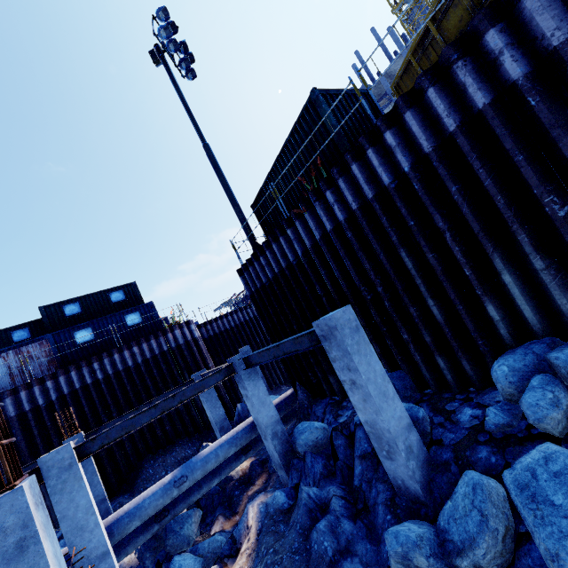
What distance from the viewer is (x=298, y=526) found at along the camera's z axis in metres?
6.32

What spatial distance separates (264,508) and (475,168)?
941 centimetres

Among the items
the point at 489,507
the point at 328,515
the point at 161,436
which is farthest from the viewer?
the point at 161,436

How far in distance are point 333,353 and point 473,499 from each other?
2.81 m

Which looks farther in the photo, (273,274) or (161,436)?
(161,436)

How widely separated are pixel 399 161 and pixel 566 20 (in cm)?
270

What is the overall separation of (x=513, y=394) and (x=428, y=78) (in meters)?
5.75

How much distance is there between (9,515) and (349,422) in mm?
6978

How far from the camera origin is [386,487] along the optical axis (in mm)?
5621

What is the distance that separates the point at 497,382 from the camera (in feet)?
16.4

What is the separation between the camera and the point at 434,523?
15.2 ft

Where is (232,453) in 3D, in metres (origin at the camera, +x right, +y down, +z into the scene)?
(-1.82, 6.02, 10.12)

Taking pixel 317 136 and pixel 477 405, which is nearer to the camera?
pixel 477 405

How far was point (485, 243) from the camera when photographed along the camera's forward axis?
17.1 ft

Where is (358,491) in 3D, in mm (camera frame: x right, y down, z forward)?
(1626, 4546, 6230)

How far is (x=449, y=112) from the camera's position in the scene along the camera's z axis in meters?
5.05

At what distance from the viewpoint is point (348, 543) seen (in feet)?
17.6

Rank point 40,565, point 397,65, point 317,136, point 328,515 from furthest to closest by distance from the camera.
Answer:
point 397,65 → point 317,136 → point 328,515 → point 40,565

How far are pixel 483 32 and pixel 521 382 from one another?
561cm

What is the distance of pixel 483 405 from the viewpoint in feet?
18.1

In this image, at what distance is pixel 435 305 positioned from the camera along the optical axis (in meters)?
6.25

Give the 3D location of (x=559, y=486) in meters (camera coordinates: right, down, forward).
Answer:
(3.00, 2.21, 3.09)

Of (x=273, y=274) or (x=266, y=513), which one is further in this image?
(x=273, y=274)
